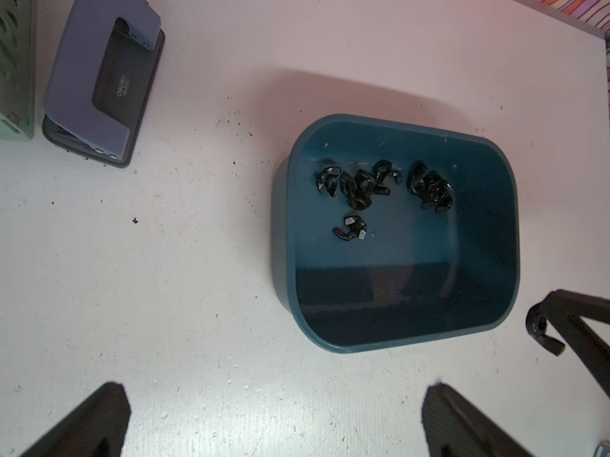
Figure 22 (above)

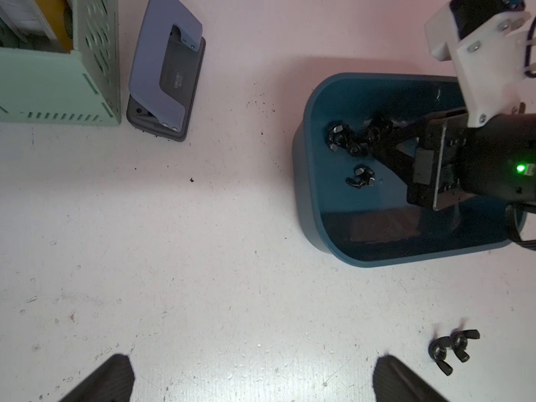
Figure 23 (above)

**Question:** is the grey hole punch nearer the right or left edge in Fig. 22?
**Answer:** left

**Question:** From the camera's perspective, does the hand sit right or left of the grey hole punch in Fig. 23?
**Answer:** right

